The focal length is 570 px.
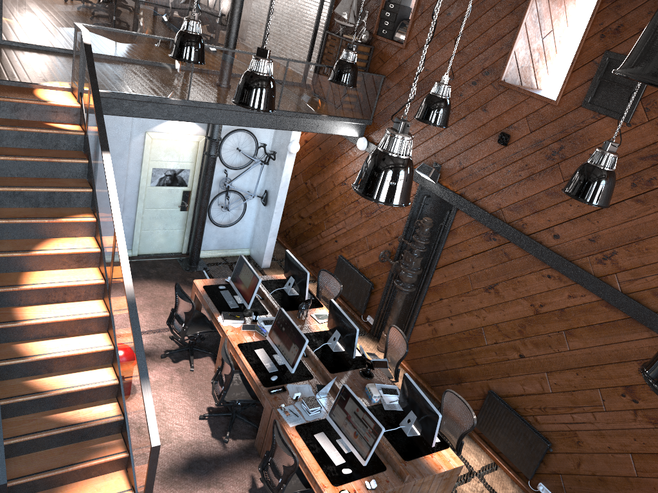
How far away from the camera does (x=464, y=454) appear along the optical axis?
24.7 ft

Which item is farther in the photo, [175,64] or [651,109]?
[175,64]

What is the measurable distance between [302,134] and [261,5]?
8.31 feet

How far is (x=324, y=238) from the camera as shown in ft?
34.9

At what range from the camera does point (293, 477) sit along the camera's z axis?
19.3 feet

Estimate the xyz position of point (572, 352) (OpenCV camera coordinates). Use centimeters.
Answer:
(283, 123, 663)

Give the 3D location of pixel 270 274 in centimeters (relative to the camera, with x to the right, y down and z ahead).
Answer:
(-109, 52, 1058)

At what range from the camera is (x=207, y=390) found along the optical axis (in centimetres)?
738

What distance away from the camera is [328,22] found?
10.2 metres

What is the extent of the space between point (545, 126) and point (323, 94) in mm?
3357

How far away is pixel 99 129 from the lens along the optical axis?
5723 millimetres

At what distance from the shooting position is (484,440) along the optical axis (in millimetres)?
7740

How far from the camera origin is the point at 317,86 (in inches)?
335

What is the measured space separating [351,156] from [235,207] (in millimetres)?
2229

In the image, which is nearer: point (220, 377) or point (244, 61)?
point (220, 377)

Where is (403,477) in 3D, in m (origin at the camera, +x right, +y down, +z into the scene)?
(0.76, 2.37, 5.84)

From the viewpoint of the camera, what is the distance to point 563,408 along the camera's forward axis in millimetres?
6748

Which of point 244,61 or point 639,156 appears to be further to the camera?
point 244,61

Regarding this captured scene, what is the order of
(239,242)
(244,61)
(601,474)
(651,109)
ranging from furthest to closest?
1. (239,242)
2. (244,61)
3. (601,474)
4. (651,109)

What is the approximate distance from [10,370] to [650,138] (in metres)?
6.61

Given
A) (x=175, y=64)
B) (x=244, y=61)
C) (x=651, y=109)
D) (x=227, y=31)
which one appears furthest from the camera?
(x=227, y=31)

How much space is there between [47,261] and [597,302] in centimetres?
586

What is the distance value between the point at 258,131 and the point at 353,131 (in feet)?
5.59
